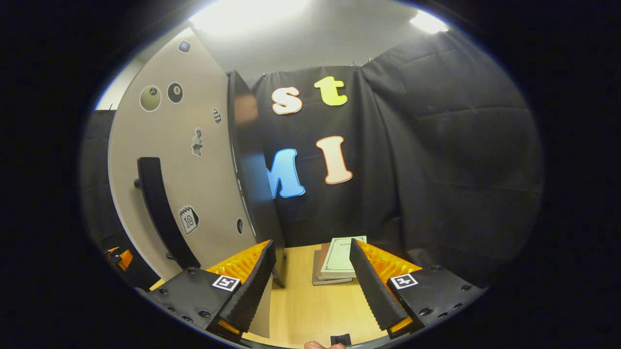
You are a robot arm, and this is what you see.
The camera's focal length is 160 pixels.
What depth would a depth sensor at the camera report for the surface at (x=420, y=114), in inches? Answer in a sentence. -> It's 21.0 inches away.
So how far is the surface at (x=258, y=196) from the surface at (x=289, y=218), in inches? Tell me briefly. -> Around 17.1 inches.
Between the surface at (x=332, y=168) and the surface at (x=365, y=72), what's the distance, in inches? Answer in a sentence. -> My estimate is 32.0 inches.
